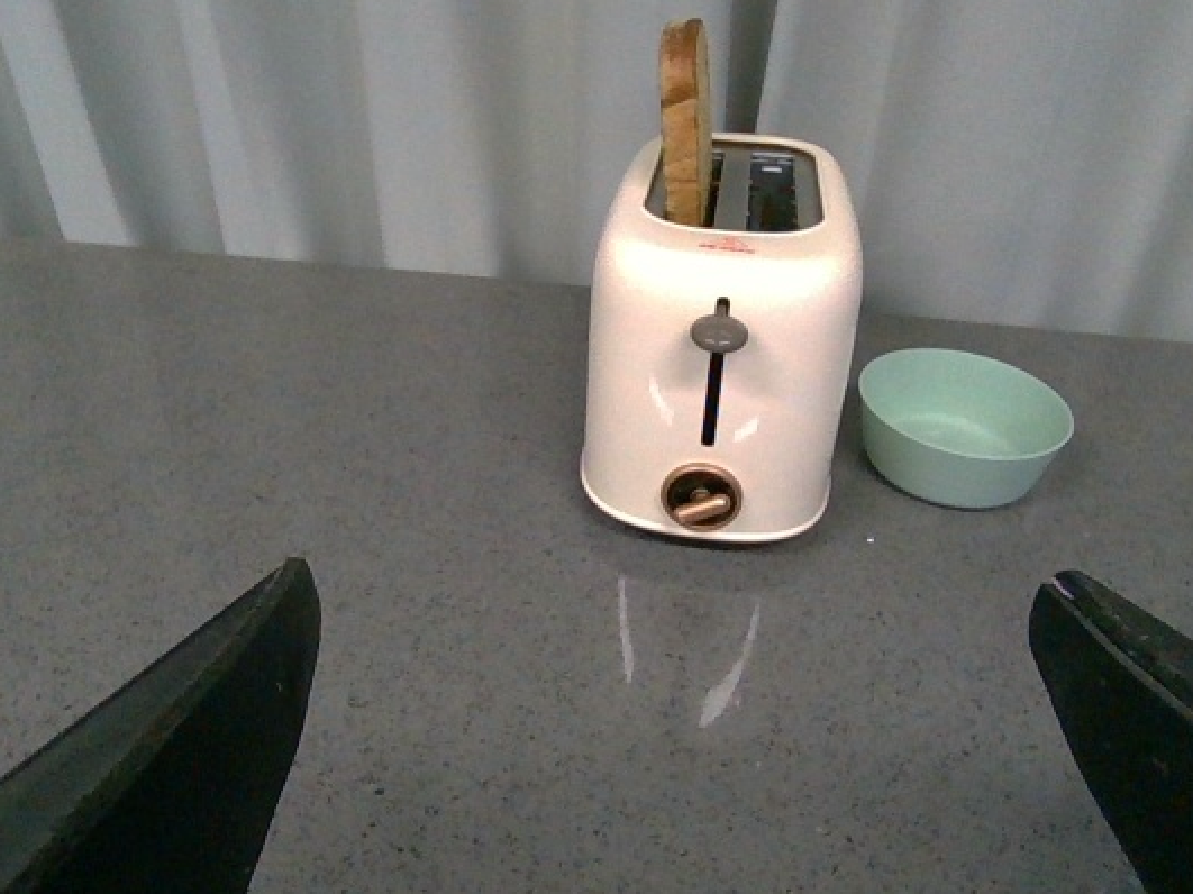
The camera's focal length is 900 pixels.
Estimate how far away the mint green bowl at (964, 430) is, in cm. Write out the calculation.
Physical size ≈ 11.5 cm
Edges: (862, 397), (1052, 460)
Size in the image = √((1052 − 862)² + (460 − 397)²) = 200 px
Depth = focal length × physical size ÷ size in the image = 900 × 11.5 ÷ 200 = 51.8 cm
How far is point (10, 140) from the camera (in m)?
0.80
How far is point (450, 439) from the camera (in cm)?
55.5
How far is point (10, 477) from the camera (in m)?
0.52
